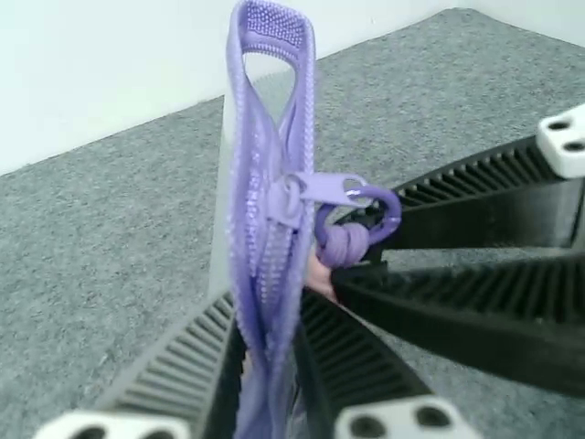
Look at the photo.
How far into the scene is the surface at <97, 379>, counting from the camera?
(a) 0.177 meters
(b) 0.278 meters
b
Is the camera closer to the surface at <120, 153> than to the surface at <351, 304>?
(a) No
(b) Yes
a
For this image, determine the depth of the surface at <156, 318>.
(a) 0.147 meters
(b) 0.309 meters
b
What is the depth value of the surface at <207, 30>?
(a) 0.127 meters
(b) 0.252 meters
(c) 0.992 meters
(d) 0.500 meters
d
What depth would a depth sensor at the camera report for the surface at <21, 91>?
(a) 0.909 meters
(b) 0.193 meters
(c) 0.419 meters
c
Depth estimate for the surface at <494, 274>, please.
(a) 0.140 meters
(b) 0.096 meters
b
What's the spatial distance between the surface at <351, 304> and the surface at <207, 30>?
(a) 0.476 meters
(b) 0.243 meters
a
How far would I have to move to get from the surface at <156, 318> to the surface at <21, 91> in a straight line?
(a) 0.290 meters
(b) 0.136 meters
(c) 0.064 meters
a
